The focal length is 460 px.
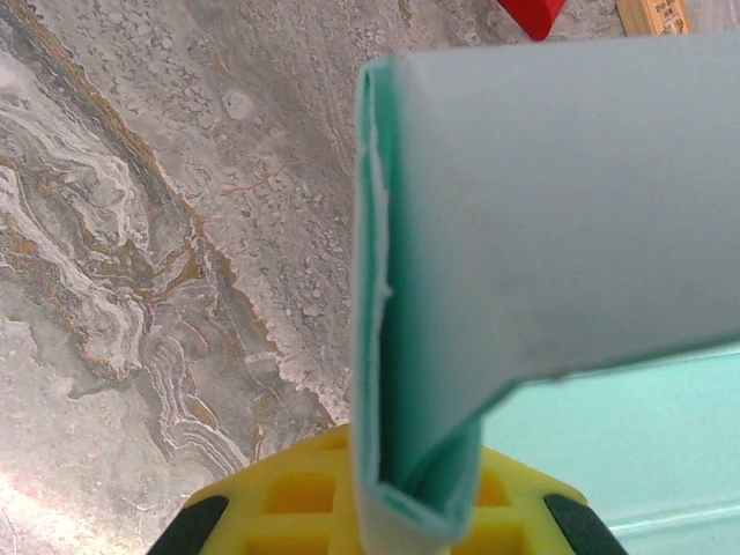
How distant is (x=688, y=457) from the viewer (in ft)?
0.408

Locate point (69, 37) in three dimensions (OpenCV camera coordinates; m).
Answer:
(-0.098, -0.077, 0.143)

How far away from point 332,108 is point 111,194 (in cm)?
8.7

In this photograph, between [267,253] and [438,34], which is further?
[438,34]

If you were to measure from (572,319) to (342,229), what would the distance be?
149mm

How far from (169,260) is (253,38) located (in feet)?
0.285

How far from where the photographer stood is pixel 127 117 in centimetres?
15.2

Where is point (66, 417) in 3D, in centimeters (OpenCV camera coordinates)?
(-10.5, 4.7, 15.2)

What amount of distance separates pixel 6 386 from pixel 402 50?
190 millimetres

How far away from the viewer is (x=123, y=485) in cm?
16.1

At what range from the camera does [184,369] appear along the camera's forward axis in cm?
16.6

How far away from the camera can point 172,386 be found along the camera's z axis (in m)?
0.165

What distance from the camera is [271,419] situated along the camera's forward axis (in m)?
0.181

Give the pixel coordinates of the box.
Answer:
(422, 463)

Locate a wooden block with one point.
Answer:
(653, 14)

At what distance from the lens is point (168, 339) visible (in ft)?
0.536

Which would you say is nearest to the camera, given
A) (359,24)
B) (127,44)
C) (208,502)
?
(208,502)

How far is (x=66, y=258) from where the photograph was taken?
0.148 metres

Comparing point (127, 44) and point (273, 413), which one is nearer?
point (127, 44)
